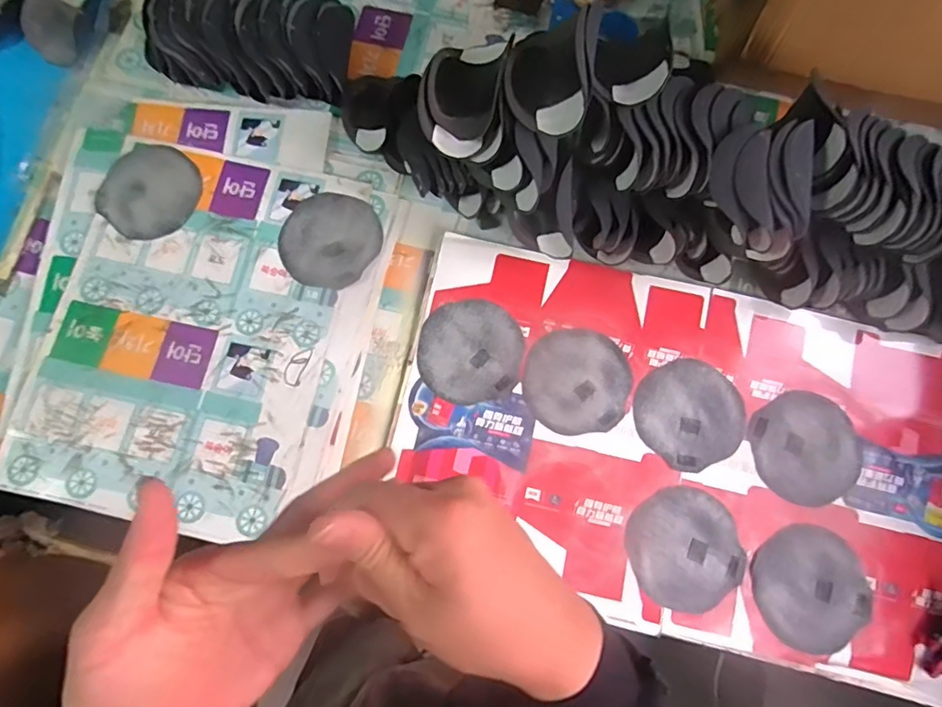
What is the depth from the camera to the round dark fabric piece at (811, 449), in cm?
72.4
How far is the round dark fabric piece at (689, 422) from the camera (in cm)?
73.5
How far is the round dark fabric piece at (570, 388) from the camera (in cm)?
74.2
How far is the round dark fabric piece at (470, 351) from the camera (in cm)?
75.1
